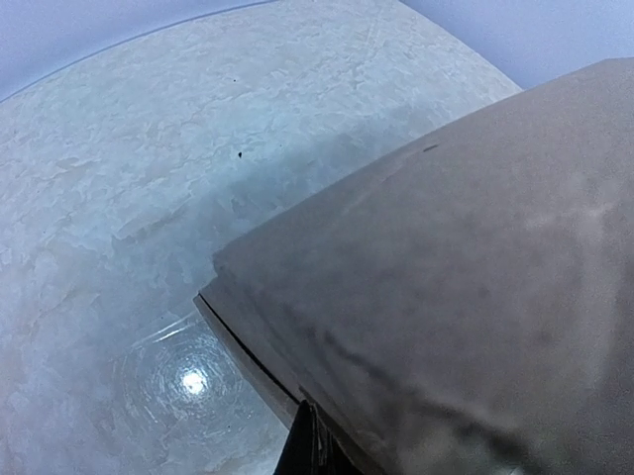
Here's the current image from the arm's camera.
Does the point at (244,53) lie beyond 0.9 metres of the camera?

no

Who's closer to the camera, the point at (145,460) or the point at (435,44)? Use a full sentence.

Between the point at (145,460) and the point at (435,44), the one that comes first in depth is the point at (145,460).

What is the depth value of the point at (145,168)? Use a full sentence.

From the viewpoint of this photo, the point at (145,168) is 0.299 metres away.

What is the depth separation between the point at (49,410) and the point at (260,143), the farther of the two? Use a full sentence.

With the point at (49,410) set to zero depth, the point at (260,143) sits at 0.150 metres.

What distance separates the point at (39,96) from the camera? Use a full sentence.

The distance from the camera to the point at (39,96) is 0.327 metres.

